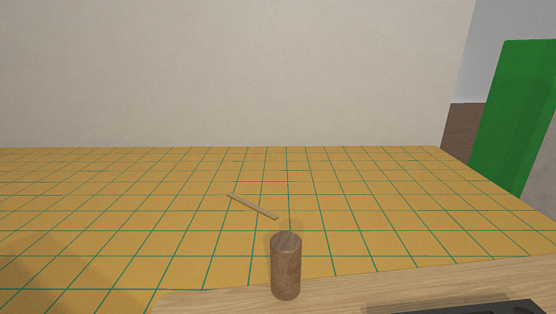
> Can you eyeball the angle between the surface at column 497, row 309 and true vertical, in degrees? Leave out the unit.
90
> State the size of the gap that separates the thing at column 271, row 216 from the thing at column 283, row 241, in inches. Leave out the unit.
4.1
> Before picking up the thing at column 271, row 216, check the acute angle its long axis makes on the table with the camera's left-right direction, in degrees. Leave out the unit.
41
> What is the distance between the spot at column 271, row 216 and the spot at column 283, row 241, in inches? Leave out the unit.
5.6
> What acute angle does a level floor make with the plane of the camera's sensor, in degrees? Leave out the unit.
67
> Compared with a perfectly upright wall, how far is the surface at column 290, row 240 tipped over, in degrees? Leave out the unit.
90
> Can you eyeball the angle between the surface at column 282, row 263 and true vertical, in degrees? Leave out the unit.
0
